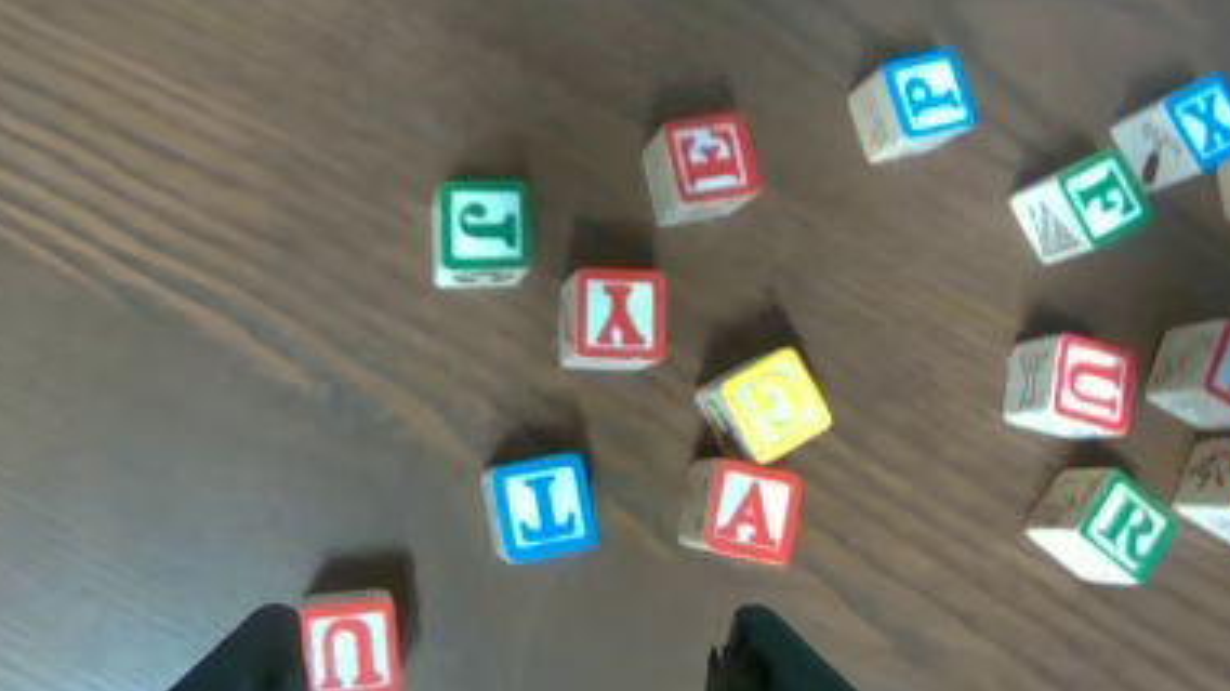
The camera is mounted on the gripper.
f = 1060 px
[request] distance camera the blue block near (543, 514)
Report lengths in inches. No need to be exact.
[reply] It's roughly 13 in from the lens.
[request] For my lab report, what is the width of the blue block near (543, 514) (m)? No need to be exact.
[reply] My estimate is 0.03 m.
